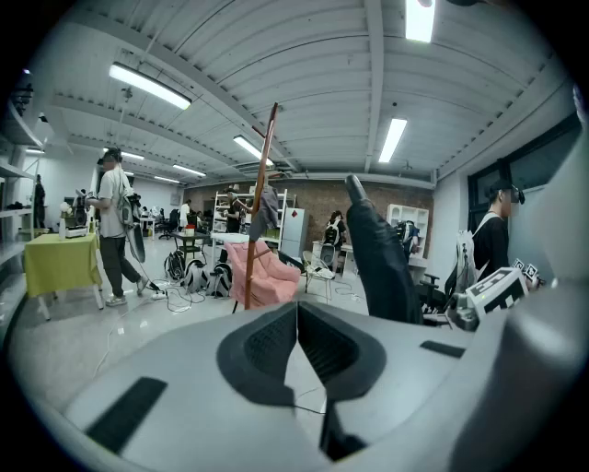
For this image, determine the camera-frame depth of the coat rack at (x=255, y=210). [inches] The coat rack at (x=255, y=210) sits about 23.4 in away.
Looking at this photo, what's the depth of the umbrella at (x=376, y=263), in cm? Its depth is about 16.5 cm.
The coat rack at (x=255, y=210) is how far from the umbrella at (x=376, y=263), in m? The distance is about 0.534 m.
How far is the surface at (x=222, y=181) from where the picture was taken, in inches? Around 191.5 in.
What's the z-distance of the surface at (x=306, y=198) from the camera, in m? Maybe 3.861 m.
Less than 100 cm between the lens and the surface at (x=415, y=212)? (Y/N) N
